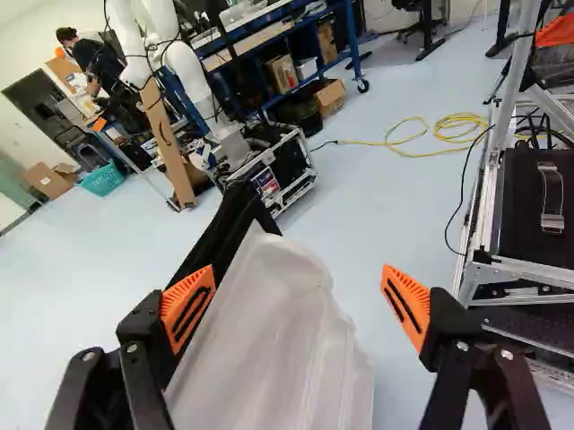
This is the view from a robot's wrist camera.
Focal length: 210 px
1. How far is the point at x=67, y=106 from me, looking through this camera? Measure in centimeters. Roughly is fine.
465 centimeters
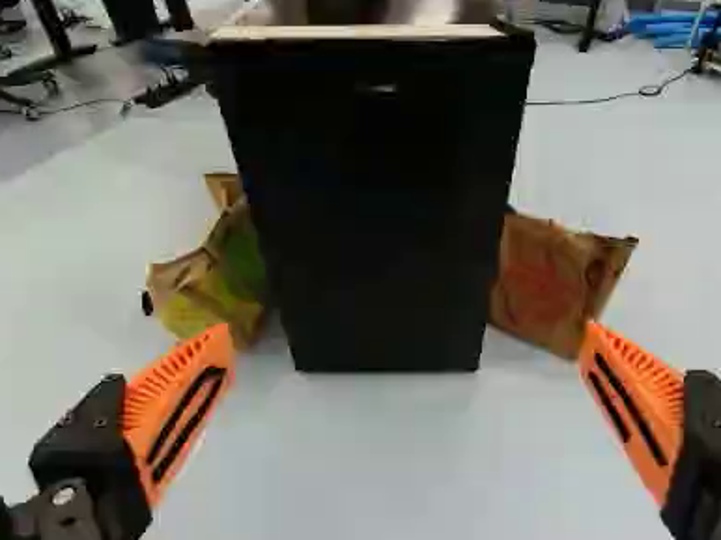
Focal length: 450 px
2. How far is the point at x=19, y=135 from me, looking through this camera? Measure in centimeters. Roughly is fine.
224 centimeters
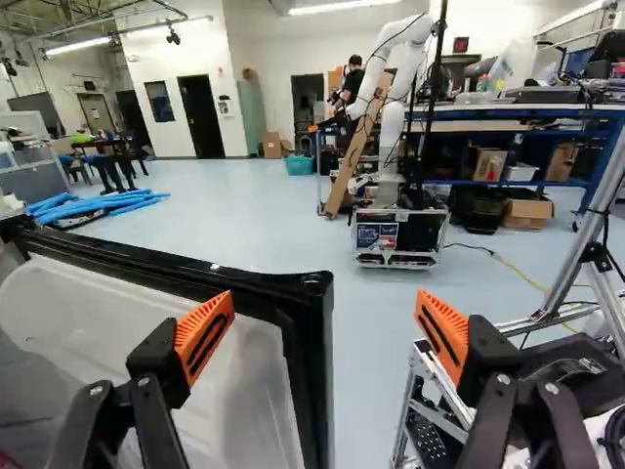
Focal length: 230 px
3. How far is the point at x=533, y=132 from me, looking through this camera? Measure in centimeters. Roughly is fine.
175 centimeters
